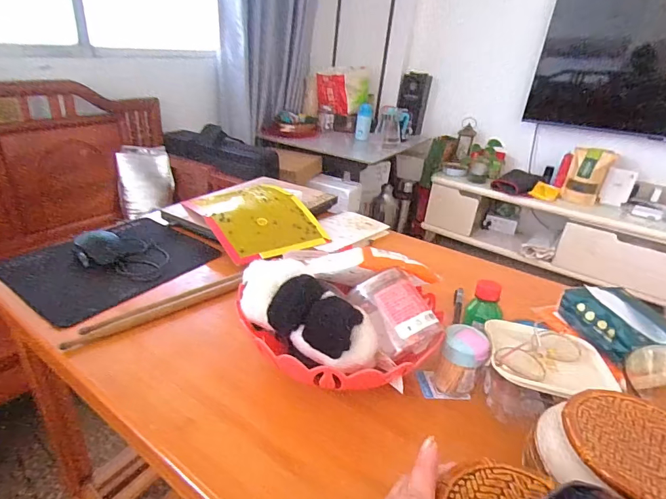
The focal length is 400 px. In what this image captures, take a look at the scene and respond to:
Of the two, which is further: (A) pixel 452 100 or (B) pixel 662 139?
(A) pixel 452 100

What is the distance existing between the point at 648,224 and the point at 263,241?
6.357 ft

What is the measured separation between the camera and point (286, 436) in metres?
0.417

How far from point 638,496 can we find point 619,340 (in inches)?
10.24

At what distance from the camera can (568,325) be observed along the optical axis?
0.575 m

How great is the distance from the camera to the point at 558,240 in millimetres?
1997

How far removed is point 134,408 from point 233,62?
1812mm

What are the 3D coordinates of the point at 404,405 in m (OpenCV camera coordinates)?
(0.079, 0.178, 0.464)

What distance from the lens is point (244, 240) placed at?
0.696 m

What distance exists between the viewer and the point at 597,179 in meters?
1.985

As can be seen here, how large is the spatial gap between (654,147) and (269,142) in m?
1.868

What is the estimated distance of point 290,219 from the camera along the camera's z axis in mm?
772

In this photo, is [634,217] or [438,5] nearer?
[634,217]

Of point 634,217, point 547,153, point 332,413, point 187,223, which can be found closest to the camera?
point 332,413

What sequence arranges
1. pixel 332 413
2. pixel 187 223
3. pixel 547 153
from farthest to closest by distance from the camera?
pixel 547 153
pixel 187 223
pixel 332 413

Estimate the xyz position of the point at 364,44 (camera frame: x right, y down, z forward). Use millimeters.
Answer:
(181, -1232, 2429)

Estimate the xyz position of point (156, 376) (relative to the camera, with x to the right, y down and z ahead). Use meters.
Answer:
(-0.214, 0.153, 0.461)

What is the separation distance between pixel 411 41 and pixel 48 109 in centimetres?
194.2

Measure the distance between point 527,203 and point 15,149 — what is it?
2.214 metres

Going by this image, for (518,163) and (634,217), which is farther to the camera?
(518,163)

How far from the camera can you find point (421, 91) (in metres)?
2.396

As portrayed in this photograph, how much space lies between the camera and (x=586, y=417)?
0.343 m

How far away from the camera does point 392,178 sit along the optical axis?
7.858 feet
